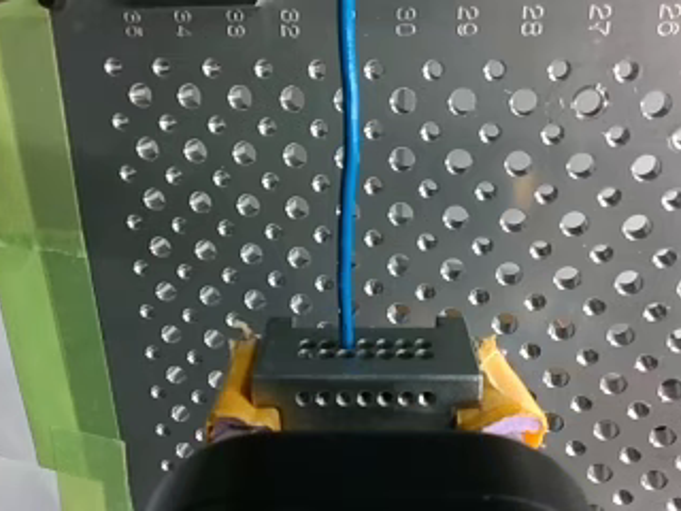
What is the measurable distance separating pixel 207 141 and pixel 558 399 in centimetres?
16.5

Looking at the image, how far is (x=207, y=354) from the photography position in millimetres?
277

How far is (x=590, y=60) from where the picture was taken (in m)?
0.202

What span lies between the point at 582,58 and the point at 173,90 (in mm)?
143

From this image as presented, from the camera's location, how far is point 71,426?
313 millimetres

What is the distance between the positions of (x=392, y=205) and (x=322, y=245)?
0.106 ft

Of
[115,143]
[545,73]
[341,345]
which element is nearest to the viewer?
[341,345]

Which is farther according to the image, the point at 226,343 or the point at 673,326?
the point at 226,343

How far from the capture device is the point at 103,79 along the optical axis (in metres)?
0.247

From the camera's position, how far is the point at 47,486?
331mm

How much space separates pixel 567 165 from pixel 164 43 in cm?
14.8

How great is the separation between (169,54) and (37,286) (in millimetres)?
124

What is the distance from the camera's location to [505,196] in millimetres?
222

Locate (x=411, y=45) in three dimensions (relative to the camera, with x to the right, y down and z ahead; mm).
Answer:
(24, -69, 214)

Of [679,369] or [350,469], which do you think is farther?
[679,369]

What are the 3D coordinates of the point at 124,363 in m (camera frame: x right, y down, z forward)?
(-0.097, 0.049, 0.291)

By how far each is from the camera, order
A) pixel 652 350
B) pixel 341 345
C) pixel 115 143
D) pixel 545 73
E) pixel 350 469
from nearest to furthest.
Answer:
pixel 350 469 → pixel 341 345 → pixel 545 73 → pixel 652 350 → pixel 115 143

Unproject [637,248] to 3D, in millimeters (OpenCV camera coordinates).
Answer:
(101, -3, 216)

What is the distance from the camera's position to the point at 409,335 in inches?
4.75

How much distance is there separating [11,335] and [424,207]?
8.05 inches

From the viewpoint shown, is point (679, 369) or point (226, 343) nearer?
point (679, 369)

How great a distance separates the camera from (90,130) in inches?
10.08

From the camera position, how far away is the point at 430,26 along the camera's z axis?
21.1cm
